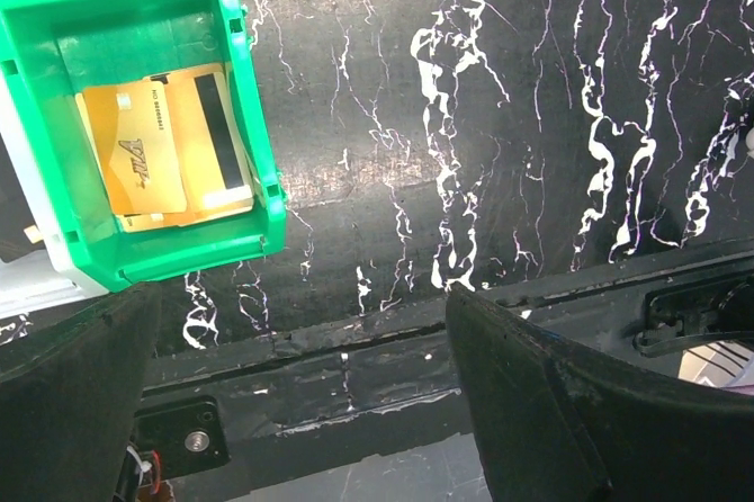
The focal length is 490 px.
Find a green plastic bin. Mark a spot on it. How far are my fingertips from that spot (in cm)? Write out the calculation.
Where the fingertips would meet: pixel (300, 294), depth ≈ 14.9 cm
Green plastic bin: pixel (109, 26), depth ≈ 30.1 cm
Ahead = object depth − fingertip depth = 30.1 − 14.9 = 15.2 cm
Right of the fingertips ≈ -12.1 cm
Down from the fingertips ≈ -14.8 cm
Total distance = √(ahead² + right² + down²) = √(15.2² + (-12.1)² + (-14.8)²) = 24.4 cm
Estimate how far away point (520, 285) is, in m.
0.429
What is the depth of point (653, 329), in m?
0.470
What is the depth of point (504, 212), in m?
0.401
